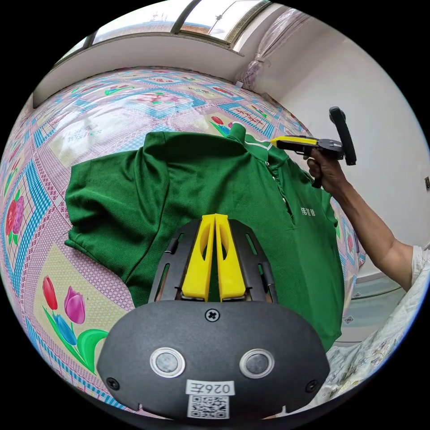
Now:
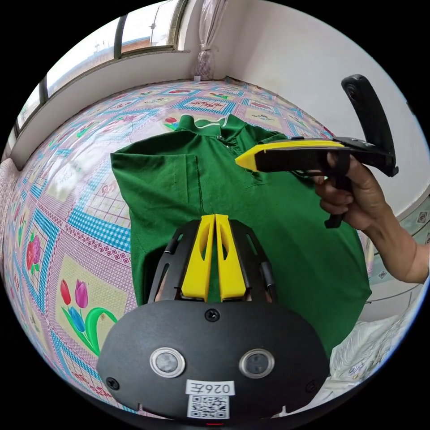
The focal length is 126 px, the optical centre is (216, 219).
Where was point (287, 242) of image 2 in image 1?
[302, 286]
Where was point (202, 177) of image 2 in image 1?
[249, 205]
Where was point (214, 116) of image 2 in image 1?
[257, 134]
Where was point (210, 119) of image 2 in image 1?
[255, 137]
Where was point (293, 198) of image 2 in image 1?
[312, 246]
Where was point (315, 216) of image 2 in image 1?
[322, 265]
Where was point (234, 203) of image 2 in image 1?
[274, 243]
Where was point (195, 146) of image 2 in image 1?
[244, 164]
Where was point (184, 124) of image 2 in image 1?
[237, 134]
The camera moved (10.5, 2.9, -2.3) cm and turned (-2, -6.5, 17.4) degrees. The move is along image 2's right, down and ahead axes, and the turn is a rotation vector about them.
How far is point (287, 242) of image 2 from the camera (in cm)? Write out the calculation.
In image 1: (302, 286)
Lens distortion: too large to triangulate
Depth by eye ≈ 20.7 cm
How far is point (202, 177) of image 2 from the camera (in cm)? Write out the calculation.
In image 1: (249, 205)
Lens distortion: small
With the camera's turn undone = (249, 205) rotated by (2, 6.5, -17.4) degrees = (258, 188)
Parallax in x = 258 − 202 = 56 px
Pixels from centre = 258 − 216 = 42 px
Depth = (focal length × move right − pixels from centre × move ahead) ÷ parallax = (126 × 10.5 − 42 × (-2.3)) ÷ 56 = (1323 − (-96.6)) ÷ 56 = 1419.6 ÷ 56 = 25.3 cm
